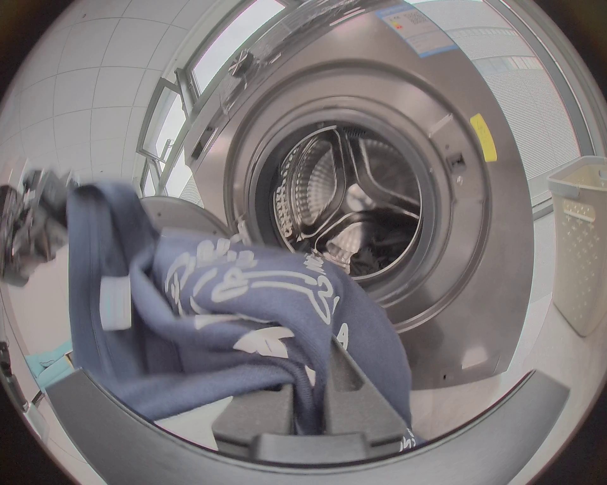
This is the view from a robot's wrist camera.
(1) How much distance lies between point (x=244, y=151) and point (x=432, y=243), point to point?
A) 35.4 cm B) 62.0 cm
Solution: A
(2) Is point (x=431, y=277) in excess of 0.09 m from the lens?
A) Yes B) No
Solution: A
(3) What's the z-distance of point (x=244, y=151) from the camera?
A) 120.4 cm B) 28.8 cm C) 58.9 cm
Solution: B
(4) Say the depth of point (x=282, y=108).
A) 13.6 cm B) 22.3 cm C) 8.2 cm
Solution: B
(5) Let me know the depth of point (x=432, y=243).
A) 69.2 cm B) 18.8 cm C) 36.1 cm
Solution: B
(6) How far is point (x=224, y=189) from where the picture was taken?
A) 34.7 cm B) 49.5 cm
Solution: A
